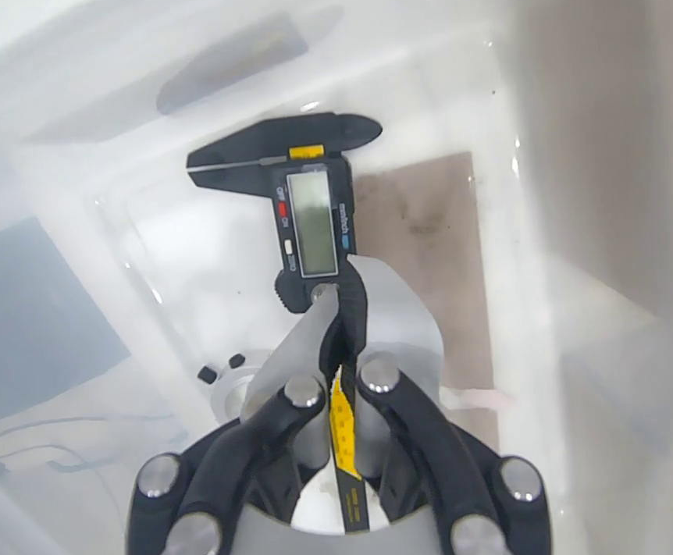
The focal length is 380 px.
Query: At what distance from the camera does the surface at <131, 69> appear, in centimeters? Number only.
Result: 13.5
Query: Estimate depth: the surface at <653, 222>. Measure in centimeters. Number only.
Result: 9.4
Query: Depth estimate for the surface at <63, 238>, please. Measure in centimeters. Number only.
Result: 16.0
Query: In this image, is the surface at <548, 140> over 7 cm away from the camera? (Y/N)
Result: Y
